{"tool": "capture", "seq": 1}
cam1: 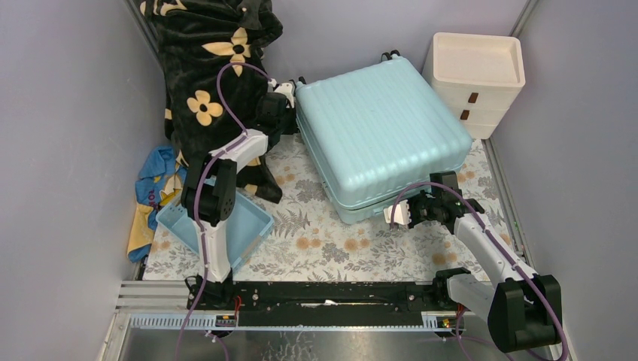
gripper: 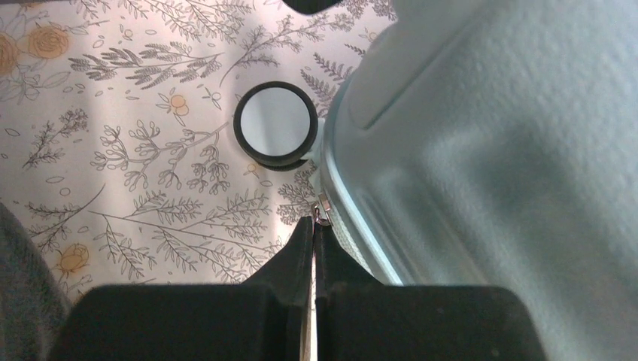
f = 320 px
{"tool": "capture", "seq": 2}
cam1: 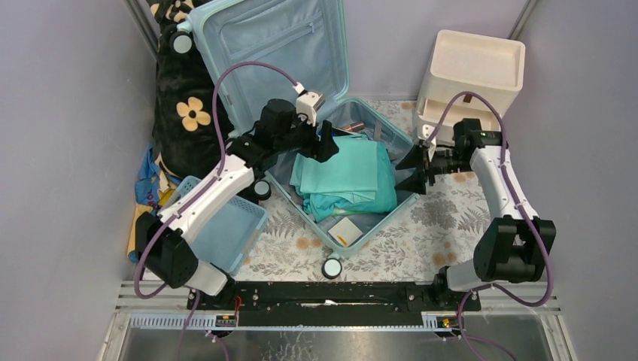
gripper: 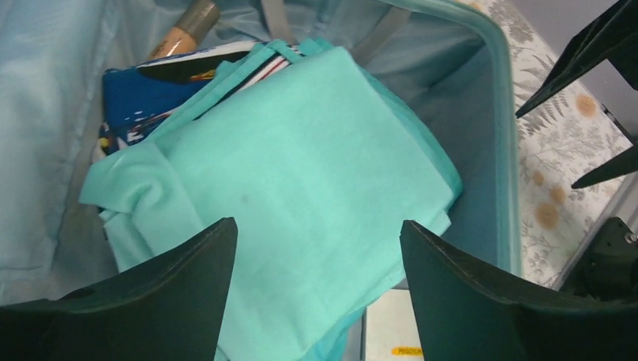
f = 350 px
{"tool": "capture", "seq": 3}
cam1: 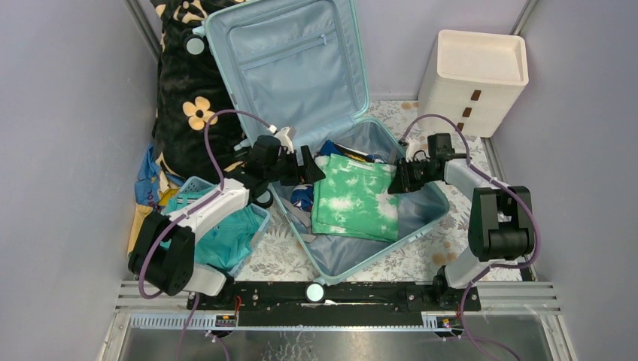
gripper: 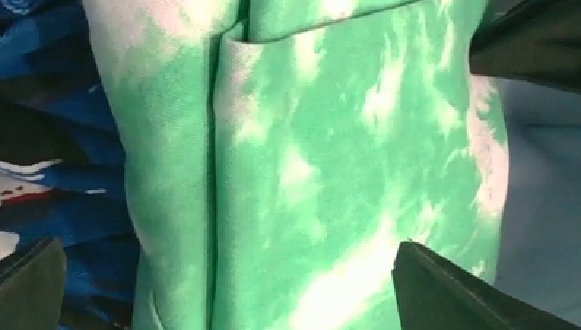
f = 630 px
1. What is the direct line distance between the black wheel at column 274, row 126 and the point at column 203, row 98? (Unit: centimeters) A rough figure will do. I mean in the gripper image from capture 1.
Best guess: 8cm.
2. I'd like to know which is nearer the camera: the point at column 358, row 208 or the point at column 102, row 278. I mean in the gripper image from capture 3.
The point at column 102, row 278, it seems.
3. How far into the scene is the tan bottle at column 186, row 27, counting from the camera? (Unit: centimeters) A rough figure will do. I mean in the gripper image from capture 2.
I'd say 38cm.
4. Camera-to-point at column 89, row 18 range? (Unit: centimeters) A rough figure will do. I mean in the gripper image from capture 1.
Somewhere near 25cm.
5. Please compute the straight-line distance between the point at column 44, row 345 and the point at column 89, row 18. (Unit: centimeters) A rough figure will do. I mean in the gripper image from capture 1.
Best guess: 23cm.
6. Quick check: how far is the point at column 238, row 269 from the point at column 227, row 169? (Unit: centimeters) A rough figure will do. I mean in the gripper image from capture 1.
~8cm
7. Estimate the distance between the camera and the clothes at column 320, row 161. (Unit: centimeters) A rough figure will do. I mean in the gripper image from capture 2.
Looks like 27cm.
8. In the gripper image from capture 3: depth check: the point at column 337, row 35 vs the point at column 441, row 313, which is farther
The point at column 337, row 35, by depth.
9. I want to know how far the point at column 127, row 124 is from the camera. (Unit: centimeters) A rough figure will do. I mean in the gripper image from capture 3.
16cm or so.
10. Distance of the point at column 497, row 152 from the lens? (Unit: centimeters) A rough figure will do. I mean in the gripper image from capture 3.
Looks like 35cm.
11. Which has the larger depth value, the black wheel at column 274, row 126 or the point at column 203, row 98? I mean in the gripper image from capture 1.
Looks like the point at column 203, row 98.
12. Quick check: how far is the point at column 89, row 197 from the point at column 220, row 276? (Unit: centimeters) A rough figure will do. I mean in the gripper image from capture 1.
approx 11cm
